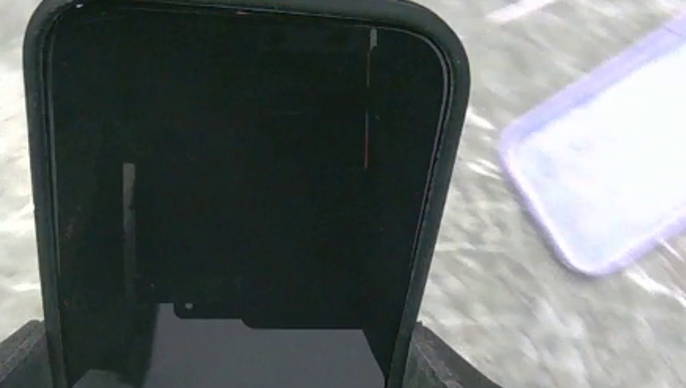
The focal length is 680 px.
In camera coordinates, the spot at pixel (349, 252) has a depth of 13.0cm.
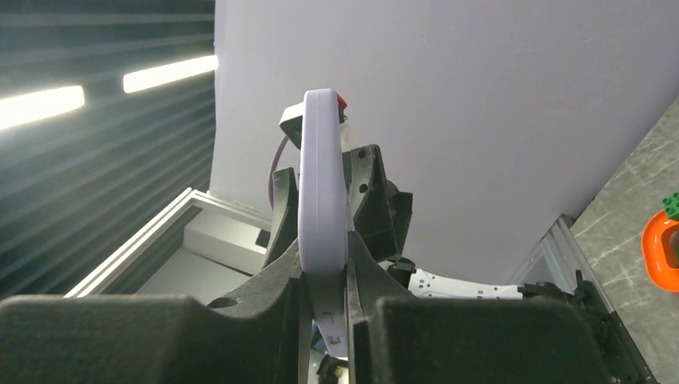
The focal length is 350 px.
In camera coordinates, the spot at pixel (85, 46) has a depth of 196.3cm.
